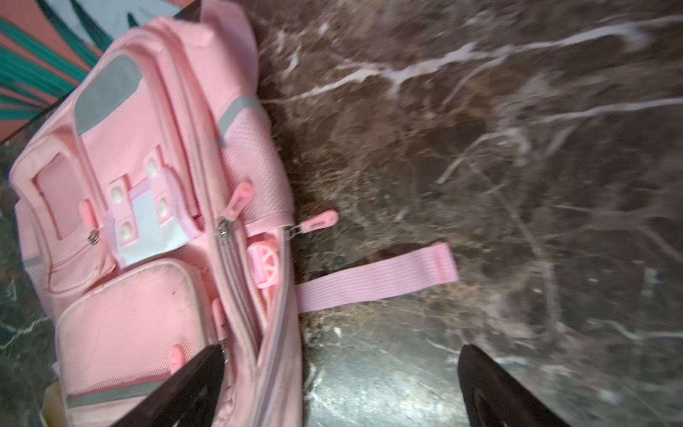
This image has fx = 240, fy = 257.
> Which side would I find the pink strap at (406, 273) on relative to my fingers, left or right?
Right.
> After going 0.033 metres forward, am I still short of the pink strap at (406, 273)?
Yes.
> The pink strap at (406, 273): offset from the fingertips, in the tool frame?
0.050 metres right, 0.020 metres down, 0.075 metres forward.
